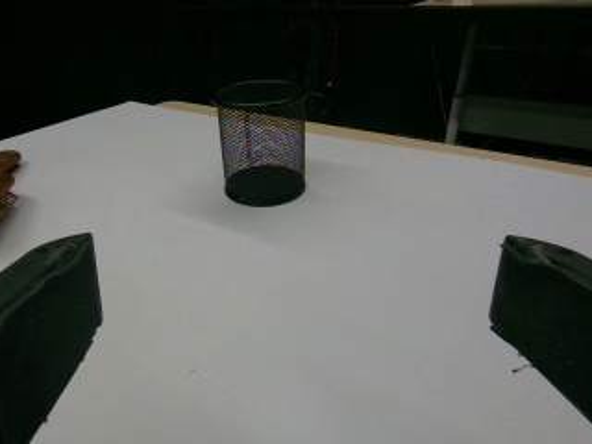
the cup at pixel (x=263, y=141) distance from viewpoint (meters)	0.348
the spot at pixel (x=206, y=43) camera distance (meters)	1.585
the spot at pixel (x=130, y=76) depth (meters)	1.581
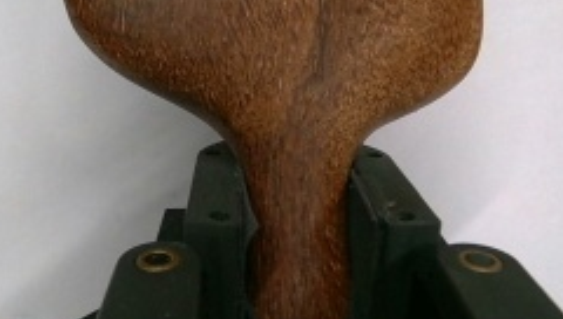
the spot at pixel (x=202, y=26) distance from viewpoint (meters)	0.079
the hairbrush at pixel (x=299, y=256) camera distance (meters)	0.079
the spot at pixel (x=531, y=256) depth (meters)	0.157
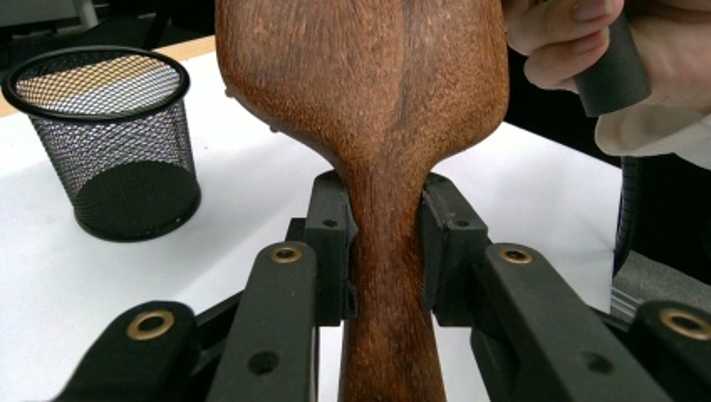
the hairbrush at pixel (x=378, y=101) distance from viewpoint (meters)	0.082
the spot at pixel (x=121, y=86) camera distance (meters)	0.240
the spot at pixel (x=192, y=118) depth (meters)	0.360
